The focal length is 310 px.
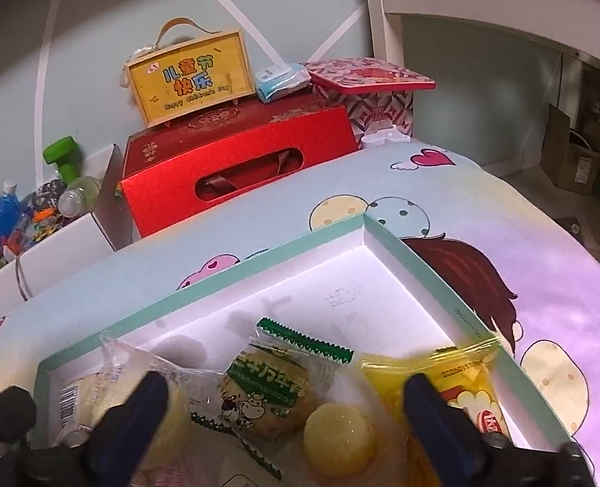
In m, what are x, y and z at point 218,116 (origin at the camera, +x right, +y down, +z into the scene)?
(-0.130, -0.214, 0.472)

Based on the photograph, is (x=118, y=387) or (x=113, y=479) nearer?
(x=113, y=479)

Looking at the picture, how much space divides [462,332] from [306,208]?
7.21 inches

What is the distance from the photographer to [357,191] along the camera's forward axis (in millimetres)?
297

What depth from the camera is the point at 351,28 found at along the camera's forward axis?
0.588 metres

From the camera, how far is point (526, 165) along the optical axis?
3.770 ft

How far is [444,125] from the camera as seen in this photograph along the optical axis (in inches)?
34.02

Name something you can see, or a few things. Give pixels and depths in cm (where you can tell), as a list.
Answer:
- yellow bag [454, 385]
- yellow gift case [191, 77]: 44.9 cm
- yellow jelly cup [338, 441]: 10.9 cm
- green-edged cow-print biscuit pack [268, 390]: 14.5 cm
- red carry box [237, 167]: 40.0 cm

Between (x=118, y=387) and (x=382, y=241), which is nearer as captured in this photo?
(x=118, y=387)

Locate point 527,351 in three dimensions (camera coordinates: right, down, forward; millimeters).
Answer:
(145, 61, 149)

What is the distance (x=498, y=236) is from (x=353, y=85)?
1.014 ft

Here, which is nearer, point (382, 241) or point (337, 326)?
point (337, 326)

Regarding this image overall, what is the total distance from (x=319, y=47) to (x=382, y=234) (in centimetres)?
57.5

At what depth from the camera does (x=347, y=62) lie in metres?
0.537

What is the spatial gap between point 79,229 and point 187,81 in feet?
0.993

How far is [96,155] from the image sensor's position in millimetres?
522

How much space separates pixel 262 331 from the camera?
184 millimetres

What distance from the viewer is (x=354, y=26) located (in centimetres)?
58.7
